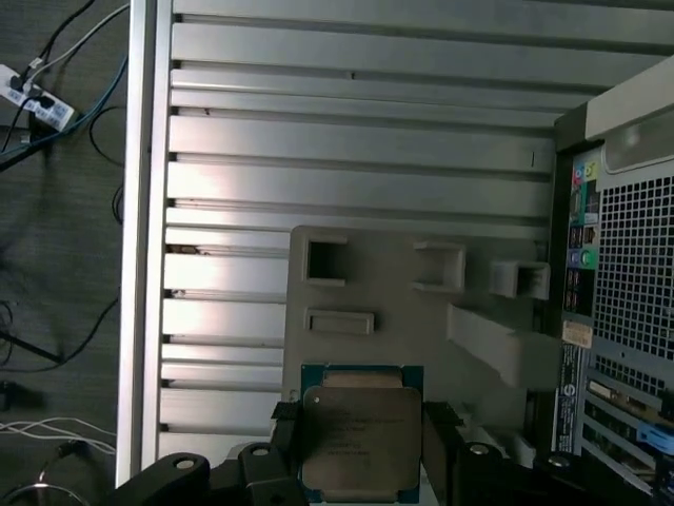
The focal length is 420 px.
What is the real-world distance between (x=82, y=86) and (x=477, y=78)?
1183 millimetres

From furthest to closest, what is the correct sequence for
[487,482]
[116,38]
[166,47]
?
1. [116,38]
2. [166,47]
3. [487,482]

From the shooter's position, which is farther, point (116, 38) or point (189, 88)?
point (116, 38)

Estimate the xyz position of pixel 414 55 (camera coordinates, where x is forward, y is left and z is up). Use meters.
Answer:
(0.360, -0.068, 0.176)

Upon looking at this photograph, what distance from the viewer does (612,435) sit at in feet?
1.016

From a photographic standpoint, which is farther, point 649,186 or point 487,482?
point 649,186

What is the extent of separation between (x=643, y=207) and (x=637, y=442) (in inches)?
6.22

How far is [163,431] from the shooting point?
367mm

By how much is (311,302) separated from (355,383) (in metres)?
0.214

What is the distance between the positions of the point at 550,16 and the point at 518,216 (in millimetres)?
179

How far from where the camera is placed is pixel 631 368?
0.276 meters

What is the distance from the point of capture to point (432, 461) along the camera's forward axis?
0.130 m

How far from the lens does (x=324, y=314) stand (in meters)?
0.346

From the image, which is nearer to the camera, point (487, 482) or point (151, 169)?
point (487, 482)

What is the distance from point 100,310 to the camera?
1.160 meters

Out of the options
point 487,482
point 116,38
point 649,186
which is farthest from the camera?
point 116,38

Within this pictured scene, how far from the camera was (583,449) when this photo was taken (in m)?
0.349

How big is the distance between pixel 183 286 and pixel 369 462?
0.868 ft

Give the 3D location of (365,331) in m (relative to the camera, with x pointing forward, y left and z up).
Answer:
(0.349, -0.024, -0.061)

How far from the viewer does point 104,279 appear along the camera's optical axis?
1.157 meters

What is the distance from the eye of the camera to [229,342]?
365 millimetres

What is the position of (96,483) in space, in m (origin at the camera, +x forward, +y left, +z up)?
(1.178, 0.689, -0.644)

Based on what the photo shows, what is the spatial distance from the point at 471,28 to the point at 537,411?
1.119ft
